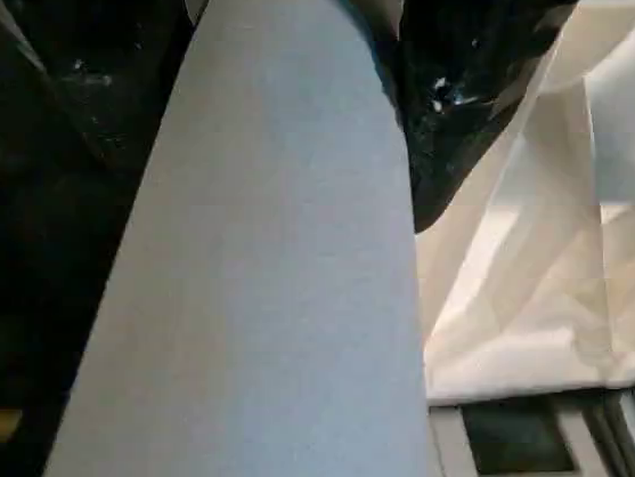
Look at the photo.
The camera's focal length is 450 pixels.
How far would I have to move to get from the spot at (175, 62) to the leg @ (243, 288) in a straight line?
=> Straight line: 46 millimeters.
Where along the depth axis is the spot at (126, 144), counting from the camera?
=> Looks like 72 millimeters.
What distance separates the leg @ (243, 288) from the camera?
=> Looks like 50 millimeters.
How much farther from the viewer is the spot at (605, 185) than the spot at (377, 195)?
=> 197 millimeters more distance.
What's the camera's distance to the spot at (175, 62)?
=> It's roughly 75 millimeters from the lens.
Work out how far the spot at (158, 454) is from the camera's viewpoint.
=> Estimated at 42 millimeters.
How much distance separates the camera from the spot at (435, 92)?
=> It's 62 millimeters away.
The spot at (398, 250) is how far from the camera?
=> Approximately 60 millimeters.
